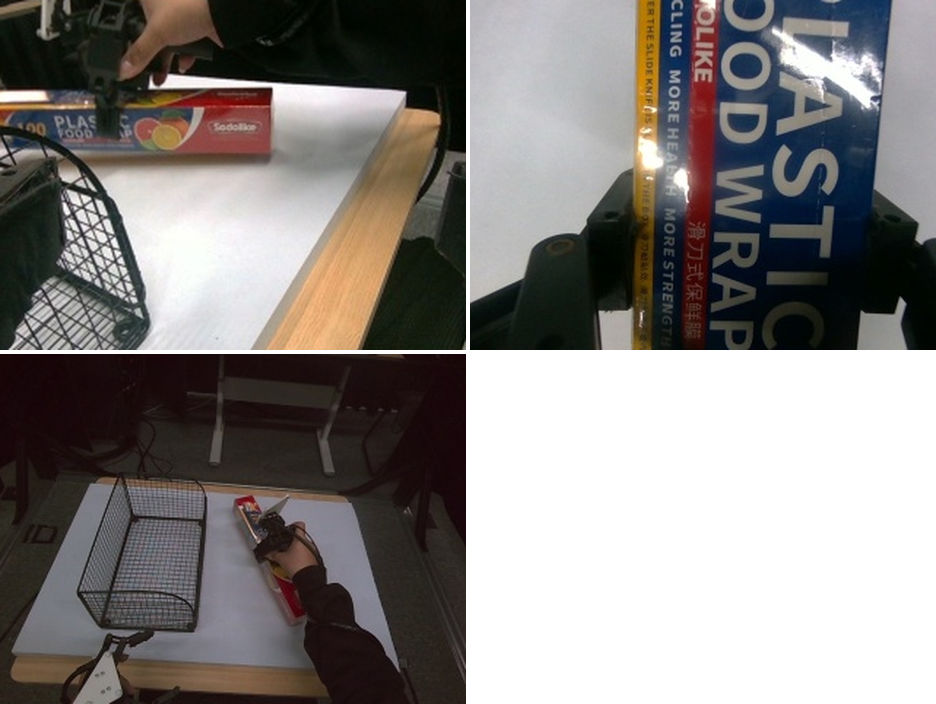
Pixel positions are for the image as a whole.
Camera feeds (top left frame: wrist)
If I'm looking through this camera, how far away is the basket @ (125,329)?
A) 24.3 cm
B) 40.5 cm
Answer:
A
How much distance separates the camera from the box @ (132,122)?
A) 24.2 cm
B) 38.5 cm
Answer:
B
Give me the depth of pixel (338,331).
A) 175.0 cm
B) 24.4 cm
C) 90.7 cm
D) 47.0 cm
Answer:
B
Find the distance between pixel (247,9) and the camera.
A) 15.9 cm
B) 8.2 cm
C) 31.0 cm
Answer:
C
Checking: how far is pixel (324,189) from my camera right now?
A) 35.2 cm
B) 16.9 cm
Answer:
A
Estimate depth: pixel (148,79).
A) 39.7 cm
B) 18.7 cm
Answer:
A
